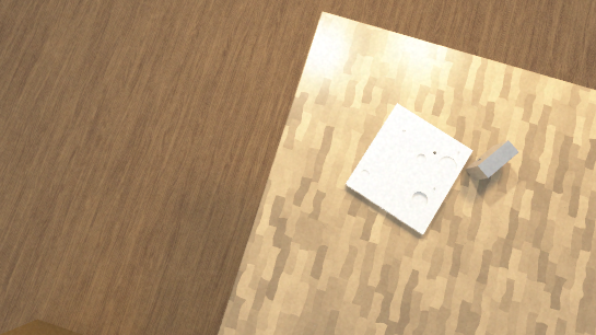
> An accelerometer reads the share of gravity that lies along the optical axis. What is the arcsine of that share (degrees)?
83 degrees
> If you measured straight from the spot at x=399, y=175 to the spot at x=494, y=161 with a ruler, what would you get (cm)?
18 centimetres
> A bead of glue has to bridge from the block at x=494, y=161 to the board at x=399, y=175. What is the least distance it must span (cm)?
1 centimetre
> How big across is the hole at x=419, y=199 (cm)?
3 centimetres
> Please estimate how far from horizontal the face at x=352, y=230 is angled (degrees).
0 degrees
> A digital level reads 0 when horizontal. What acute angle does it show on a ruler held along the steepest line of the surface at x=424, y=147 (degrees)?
0 degrees
